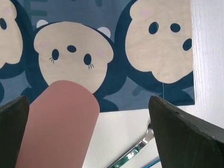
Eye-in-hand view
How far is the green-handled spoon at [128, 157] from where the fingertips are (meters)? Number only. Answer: 0.293
